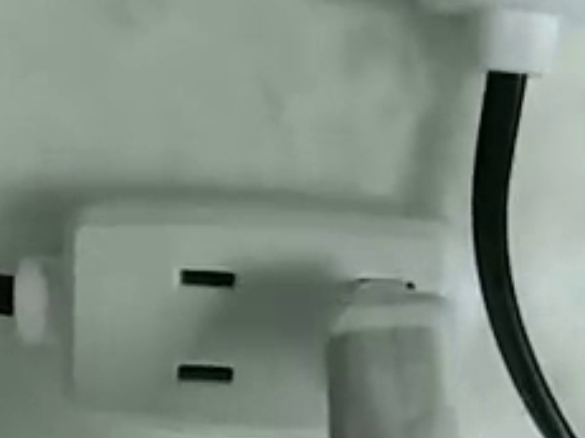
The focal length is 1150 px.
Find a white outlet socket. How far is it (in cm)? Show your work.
Pixel: (196, 307)
Opposite edges: (228, 433), (247, 205)
Span in the image = √((247 − 228)² + (433 − 205)²) = 229 px
Real span ≈ 2.9 cm
Distance from the camera = focal length × real span / span in the image = 1150 × 2.9 / 229 = 14.6 cm
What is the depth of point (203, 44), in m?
0.15
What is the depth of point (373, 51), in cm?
15.5
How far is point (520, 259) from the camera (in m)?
0.16
